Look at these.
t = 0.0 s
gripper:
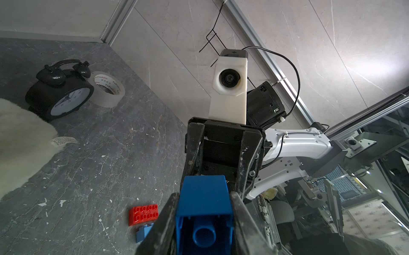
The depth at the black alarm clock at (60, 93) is 27.5 centimeters.
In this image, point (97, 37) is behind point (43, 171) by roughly 34.0 centimeters.
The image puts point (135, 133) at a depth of 47.0 centimeters.
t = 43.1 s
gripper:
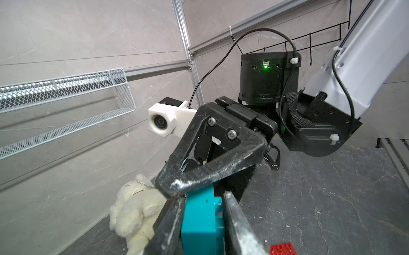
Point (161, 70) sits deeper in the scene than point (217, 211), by 58.7 centimeters.
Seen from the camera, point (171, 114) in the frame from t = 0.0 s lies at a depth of 69.3 centimeters.
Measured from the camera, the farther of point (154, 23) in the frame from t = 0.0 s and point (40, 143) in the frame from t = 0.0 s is point (154, 23) in the frame from t = 0.0 s.
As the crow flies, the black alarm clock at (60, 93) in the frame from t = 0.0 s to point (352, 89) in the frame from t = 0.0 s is 97.2 centimeters.
